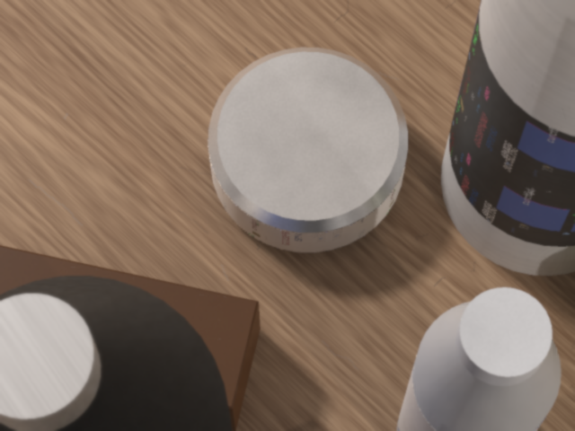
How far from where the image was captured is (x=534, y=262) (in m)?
0.702

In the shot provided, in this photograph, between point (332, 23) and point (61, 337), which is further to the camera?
point (332, 23)

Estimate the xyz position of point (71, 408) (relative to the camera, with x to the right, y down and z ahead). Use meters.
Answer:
(-0.050, 0.045, 0.386)

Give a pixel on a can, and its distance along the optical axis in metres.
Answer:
[307,149], 0.699 metres

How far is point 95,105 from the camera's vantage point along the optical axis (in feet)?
2.441

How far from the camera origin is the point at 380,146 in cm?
70.0

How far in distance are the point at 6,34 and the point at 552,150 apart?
28.3 centimetres

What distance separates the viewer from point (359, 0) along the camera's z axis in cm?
76.1

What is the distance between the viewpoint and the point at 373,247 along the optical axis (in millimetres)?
722

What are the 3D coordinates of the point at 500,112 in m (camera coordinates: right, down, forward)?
(0.076, -0.037, 0.593)

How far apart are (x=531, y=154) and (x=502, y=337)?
9.0 centimetres

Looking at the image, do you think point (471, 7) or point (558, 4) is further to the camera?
point (471, 7)

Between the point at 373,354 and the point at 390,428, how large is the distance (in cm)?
3.3

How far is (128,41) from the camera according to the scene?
2.475 feet

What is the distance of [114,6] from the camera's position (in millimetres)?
760

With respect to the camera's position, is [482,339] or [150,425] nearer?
[150,425]

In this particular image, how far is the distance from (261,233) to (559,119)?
181 mm

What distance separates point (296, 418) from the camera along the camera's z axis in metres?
0.697
